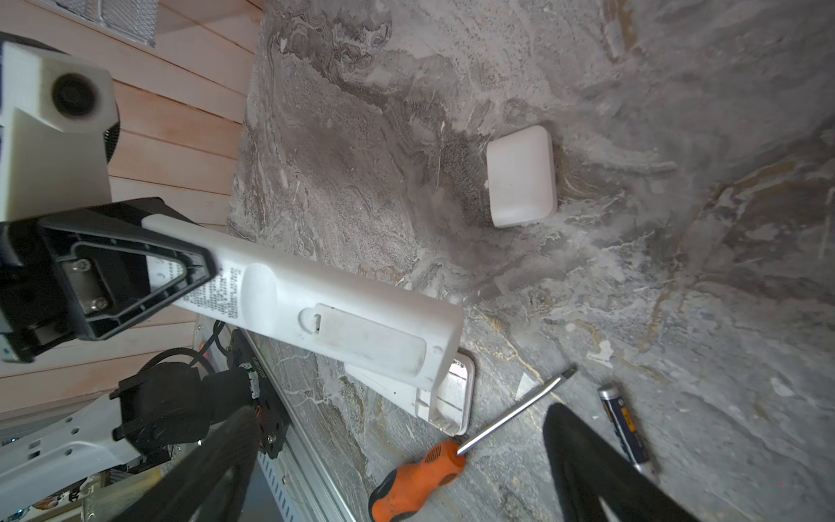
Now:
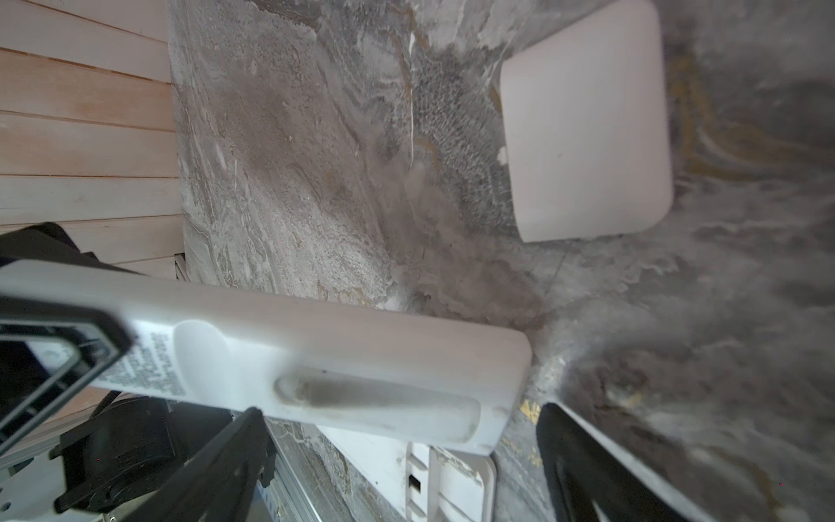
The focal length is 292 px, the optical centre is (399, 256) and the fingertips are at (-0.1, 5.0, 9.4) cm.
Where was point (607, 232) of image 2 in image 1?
[529, 220]
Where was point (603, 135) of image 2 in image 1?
[528, 177]
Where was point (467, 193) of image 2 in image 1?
[467, 205]
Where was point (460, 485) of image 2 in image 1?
[452, 383]
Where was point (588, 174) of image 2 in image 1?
[522, 193]
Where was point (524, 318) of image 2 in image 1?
[494, 270]
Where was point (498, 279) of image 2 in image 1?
[481, 250]
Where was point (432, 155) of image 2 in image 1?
[449, 184]
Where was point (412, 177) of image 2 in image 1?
[436, 195]
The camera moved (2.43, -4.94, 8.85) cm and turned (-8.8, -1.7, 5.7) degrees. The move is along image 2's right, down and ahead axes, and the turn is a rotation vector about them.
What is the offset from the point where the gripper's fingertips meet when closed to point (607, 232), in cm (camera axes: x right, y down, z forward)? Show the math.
Match in image 1: (529, 220)
Lens distortion: small
With the camera's turn undone = (529, 220) rotated by (8.8, 1.7, -5.7) degrees = (538, 158)
Parallax in y = 158 − 232 = -74 px
Pixels from centre = 158 − 256 = -98 px
Depth = (focal length × move down − pixels from centre × move ahead) / parallax = (292 × (-4.94) − (-98) × 8.85) / (-74) = (-1442.48 − (-867.3)) / (-74) = -575.18 / (-74) = 7.8 cm
Right of the camera = (x − centre x) × depth / focal length = (607 − 399) × 7.8 / 292 = 5.6 cm
Down from the camera = (y − centre y) × depth / focal length = (232 − 256) × 7.8 / 292 = -0.6 cm
Offset = (right, down, depth) − fingertips = (5.6, -0.6, 7.8) − (-0.1, 5.0, 9.4) = (5.7, -5.6, -1.6) cm
Between the fingers? no
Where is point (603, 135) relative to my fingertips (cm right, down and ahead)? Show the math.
Match in image 1: (528, 177)
Lens distortion: small
With the camera's turn undone = (528, 177) rotated by (8.8, 1.7, -5.7) degrees = (535, 111)
Parallax in x = 535 − 603 = -68 px
Pixels from centre = 535 − 399 = 136 px
Depth = (focal length × move right − pixels from centre × move ahead) / parallax = (292 × 2.43 − 136 × 8.85) / (-68) = (709.56 − 1203.6) / (-68) = -494.04 / (-68) = 7.3 cm
Right of the camera ≈ 5.2 cm
Down from the camera ≈ -2.8 cm
Offset = (right, down, depth) − fingertips = (5.2, -2.8, 7.3) − (-0.1, 5.0, 9.4) = (5.3, -7.8, -2.1) cm
Between the fingers? no
